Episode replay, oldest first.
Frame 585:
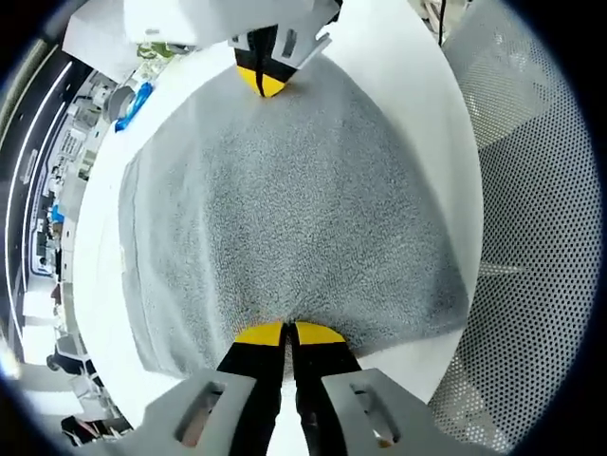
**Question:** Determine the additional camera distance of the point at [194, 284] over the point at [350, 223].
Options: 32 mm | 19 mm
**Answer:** 32 mm

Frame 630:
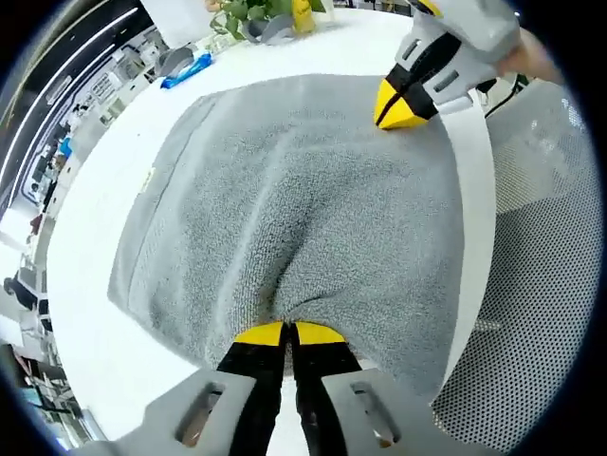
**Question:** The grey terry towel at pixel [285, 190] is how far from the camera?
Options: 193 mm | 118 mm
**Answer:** 193 mm

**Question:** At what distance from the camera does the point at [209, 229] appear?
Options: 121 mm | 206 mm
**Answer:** 206 mm

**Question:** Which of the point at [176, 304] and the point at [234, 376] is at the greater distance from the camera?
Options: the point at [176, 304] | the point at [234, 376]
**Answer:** the point at [176, 304]

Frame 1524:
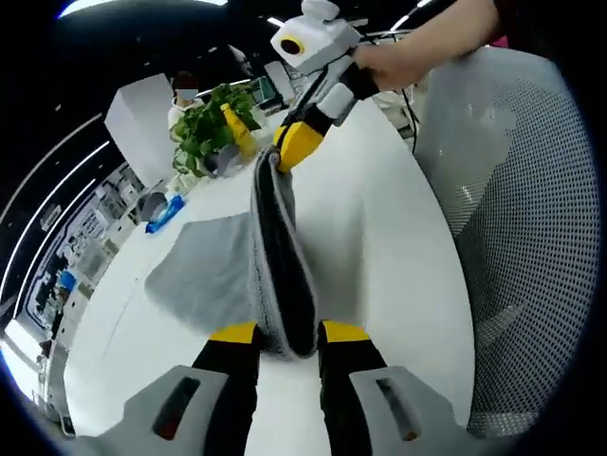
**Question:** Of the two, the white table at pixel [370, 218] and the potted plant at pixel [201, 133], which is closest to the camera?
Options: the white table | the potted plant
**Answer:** the white table

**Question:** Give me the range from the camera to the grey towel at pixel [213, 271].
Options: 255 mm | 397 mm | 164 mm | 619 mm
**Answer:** 255 mm

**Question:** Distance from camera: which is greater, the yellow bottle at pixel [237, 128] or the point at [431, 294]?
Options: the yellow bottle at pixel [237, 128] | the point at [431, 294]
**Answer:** the yellow bottle at pixel [237, 128]

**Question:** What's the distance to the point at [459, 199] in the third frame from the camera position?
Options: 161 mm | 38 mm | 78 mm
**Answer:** 161 mm

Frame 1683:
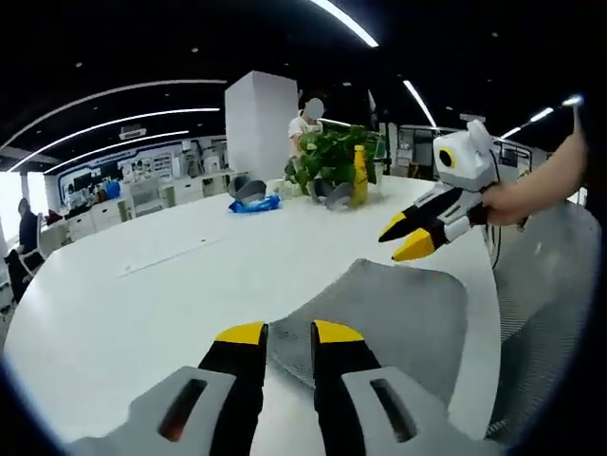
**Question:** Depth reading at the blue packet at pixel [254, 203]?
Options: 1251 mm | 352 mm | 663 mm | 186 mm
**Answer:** 663 mm

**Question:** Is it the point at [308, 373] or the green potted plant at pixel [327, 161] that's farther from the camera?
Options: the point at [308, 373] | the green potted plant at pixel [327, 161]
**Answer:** the green potted plant at pixel [327, 161]

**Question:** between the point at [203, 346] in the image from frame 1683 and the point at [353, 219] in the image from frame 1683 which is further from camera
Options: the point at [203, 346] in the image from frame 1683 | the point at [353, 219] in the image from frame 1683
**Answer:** the point at [353, 219] in the image from frame 1683

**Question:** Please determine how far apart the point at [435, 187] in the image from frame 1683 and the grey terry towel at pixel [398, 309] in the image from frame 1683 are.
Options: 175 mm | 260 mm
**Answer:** 175 mm

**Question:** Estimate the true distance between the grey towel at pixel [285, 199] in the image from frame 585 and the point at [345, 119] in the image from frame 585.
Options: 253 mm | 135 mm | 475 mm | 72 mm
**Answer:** 72 mm

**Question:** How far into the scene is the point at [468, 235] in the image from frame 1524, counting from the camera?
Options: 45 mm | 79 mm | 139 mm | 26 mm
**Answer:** 139 mm

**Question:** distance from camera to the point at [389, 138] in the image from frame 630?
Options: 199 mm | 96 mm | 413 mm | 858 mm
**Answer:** 199 mm

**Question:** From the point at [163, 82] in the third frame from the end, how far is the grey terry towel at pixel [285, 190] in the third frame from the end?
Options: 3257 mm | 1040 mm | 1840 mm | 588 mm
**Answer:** 588 mm

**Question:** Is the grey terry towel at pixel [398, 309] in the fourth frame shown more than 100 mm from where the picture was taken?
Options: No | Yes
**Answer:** Yes

